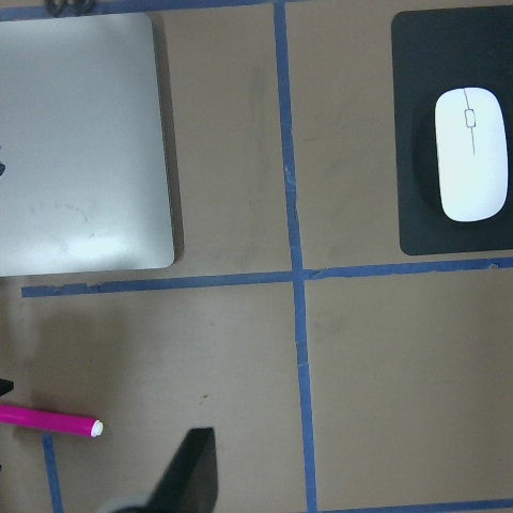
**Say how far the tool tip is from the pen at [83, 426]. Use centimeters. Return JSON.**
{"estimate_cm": 39.1}

